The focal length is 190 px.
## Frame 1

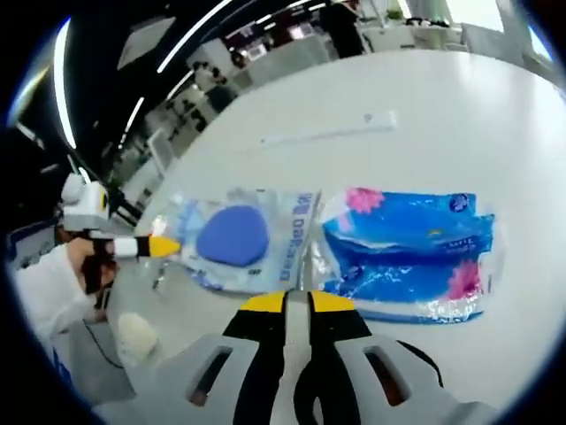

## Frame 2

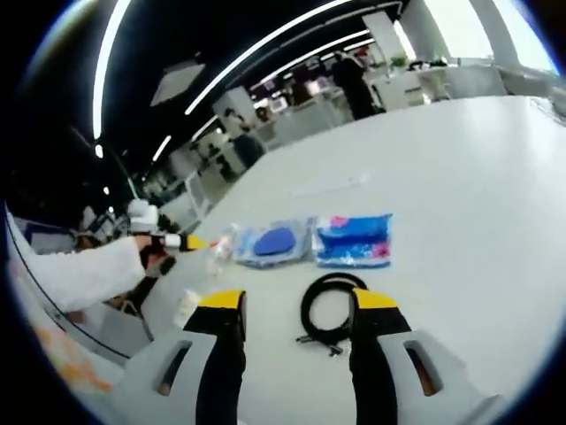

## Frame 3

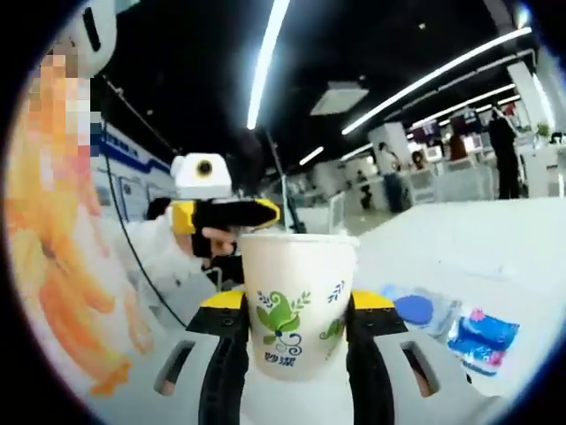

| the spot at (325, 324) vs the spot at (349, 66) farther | the spot at (349, 66) |
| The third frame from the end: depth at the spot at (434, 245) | 9 cm |
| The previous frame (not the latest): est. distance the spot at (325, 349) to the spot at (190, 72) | 379 cm |
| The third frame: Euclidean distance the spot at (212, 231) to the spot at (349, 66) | 322 cm |
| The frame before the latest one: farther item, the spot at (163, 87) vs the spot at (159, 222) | the spot at (163, 87) |
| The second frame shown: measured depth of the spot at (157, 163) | 406 cm |
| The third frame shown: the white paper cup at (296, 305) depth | 8 cm |
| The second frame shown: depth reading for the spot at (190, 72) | 229 cm |
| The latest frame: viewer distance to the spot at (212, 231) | 21 cm |
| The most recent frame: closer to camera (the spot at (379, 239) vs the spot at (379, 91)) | the spot at (379, 239) |
